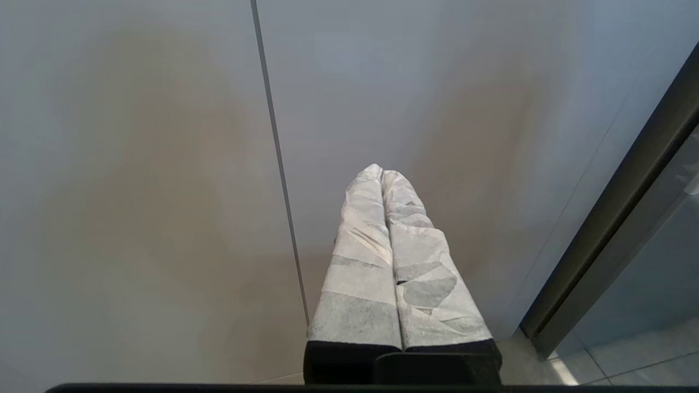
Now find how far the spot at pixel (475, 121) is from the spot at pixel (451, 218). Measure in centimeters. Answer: 16.7
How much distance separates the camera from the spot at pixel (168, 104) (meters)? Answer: 0.331
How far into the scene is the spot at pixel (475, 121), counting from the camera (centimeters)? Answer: 42.8
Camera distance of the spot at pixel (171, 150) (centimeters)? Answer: 36.3
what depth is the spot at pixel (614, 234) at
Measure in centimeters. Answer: 62.8
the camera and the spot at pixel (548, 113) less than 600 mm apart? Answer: yes
